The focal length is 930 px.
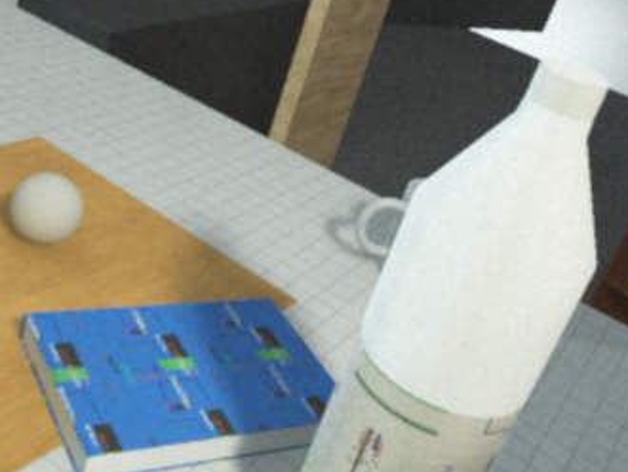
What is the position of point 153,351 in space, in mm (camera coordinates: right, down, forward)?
(-109, 77, 623)

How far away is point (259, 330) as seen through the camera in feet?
2.244

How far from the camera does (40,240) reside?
2.324 ft

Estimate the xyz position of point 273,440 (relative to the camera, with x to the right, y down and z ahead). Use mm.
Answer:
(-27, 131, 604)

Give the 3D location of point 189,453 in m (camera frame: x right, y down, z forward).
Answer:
(-0.077, 0.133, 0.569)

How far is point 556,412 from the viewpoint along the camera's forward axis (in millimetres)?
757

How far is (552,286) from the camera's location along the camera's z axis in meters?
0.409

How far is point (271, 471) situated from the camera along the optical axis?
23.39 inches

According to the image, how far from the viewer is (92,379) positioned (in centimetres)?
57.9

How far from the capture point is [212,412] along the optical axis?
590mm

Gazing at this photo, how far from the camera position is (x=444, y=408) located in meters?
0.437

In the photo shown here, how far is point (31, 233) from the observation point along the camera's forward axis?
0.701m
